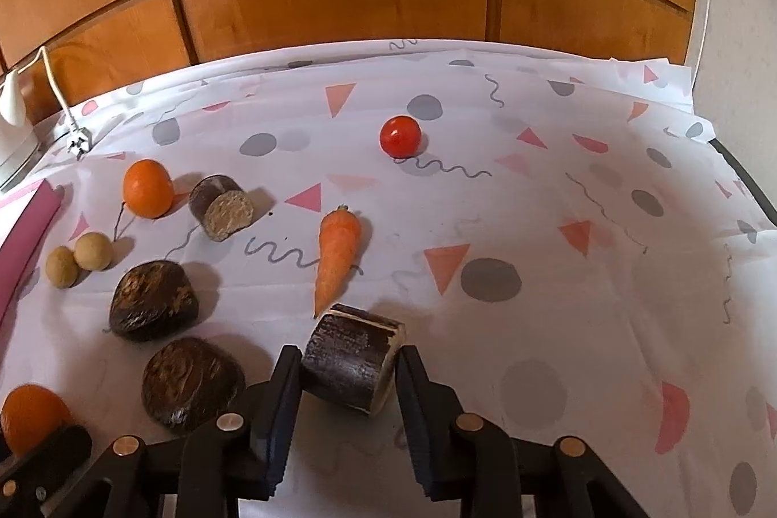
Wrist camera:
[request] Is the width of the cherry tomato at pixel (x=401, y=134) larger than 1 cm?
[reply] yes
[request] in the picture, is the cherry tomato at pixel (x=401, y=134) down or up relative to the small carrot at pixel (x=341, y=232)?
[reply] up
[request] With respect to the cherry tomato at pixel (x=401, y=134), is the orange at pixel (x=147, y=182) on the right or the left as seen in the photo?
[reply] left
